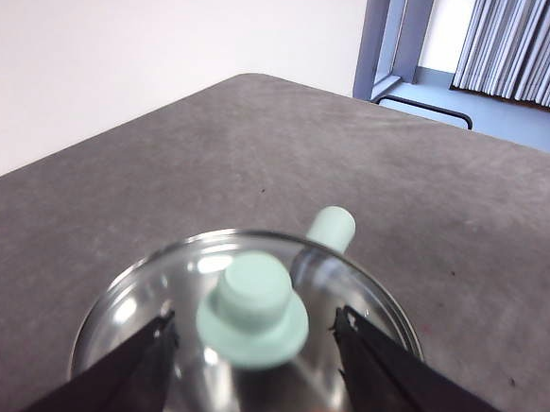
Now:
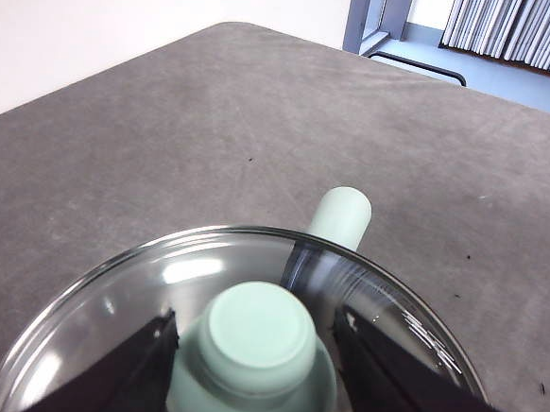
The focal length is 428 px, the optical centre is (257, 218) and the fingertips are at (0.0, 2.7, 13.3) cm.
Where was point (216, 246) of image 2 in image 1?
[231, 247]
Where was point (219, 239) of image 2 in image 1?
[234, 241]
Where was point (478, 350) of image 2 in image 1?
[457, 350]
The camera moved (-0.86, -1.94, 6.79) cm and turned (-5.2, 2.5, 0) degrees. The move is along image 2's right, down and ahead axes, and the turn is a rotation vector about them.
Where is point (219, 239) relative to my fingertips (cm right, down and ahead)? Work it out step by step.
Same point in image 1: (234, 241)
Lens distortion: small
Corrected for the turn = (234, 241) rotated by (5.2, -2.5, 0) degrees = (215, 202)
Shift in y = 202 - 239 = -37 px
Pixels from centre = 202 - 218 = -16 px
Depth = (focal length · move down - pixels from centre · move ahead) / shift = (428 · (-1.94) - (-16) · 6.79) / (-37) = (-830.32 - (-108.64)) / (-37) = -721.68 / (-37) = 19.5 cm
Right of the camera = (x - centre x) · depth / focal length = (219 - 257) · 19.5 / 428 = -1.7 cm
Down from the camera = (y - centre y) · depth / focal length = (239 - 218) · 19.5 / 428 = 1.0 cm
Offset = (right, down, depth) - fingertips = (-1.7, 1.0, 19.5) - (0.0, 2.7, 13.3) = (-1.7, -1.7, 6.2) cm
If I closed now, would that point be between the fingertips? no
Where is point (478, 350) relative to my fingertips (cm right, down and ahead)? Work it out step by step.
Same point in image 1: (457, 350)
Lens distortion: small
Corrected for the turn = (457, 350) rotated by (5.2, -2.5, 0) degrees = (430, 306)
Shift in x = 430 - 478 = -48 px
Pixels from centre = 430 - 257 = 173 px
Depth = (focal length · move right - pixels from centre · move ahead) / shift = (428 · (-0.86) - 173 · 6.79) / (-48) = (-368.08 - 1174.67) / (-48) = -1542.75 / (-48) = 32.1 cm
Right of the camera ≈ 16.4 cm
Down from the camera ≈ 9.8 cm
Offset = (right, down, depth) - fingertips = (16.4, 9.8, 32.1) - (0.0, 2.7, 13.3) = (16.4, 7.1, 18.8) cm
If I closed now, would that point be between the fingertips? no
